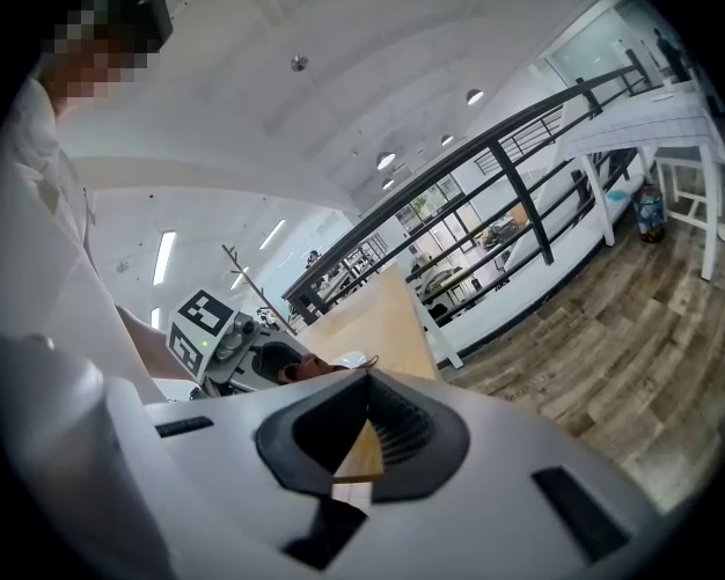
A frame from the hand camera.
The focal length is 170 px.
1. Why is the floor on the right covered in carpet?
It isn't carpet; it has wood-look planks.
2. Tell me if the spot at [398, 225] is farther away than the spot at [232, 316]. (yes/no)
Yes.
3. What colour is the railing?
Black or dark grey.
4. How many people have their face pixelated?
There is one person with a pixelated face.
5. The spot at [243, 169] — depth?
Approx. 136.8 centimeters.
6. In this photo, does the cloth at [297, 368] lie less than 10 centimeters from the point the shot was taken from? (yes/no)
No.
